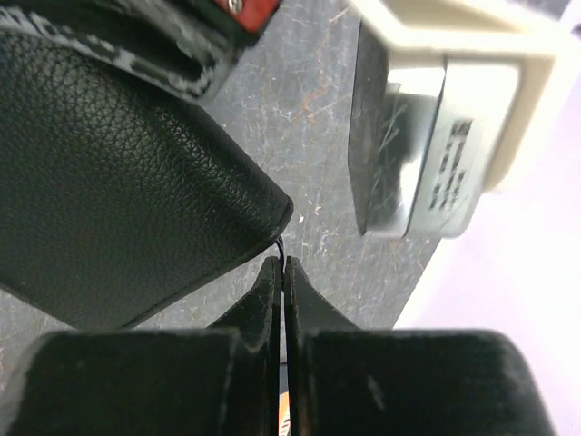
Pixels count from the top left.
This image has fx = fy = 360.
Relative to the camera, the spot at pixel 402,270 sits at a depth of 62cm.
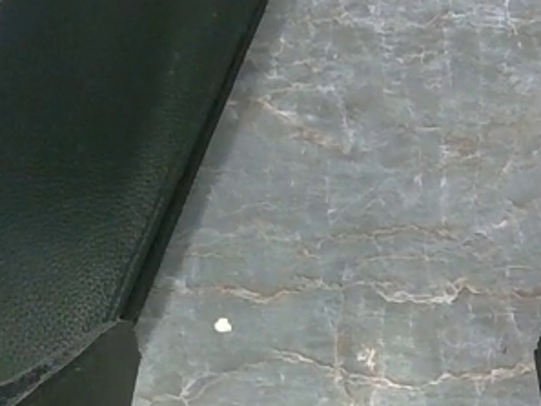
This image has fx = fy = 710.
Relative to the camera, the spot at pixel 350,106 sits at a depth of 34cm.
